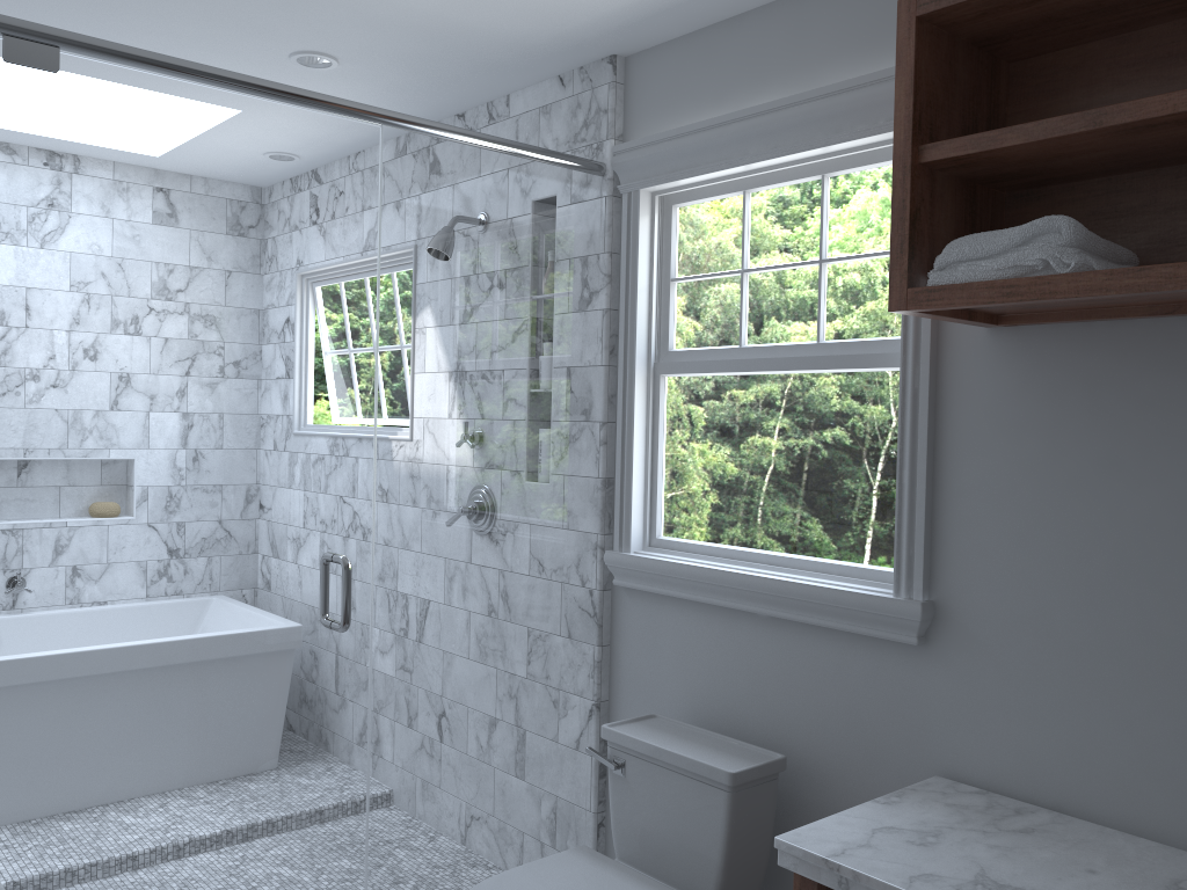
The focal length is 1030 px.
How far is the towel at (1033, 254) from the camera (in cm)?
182.8
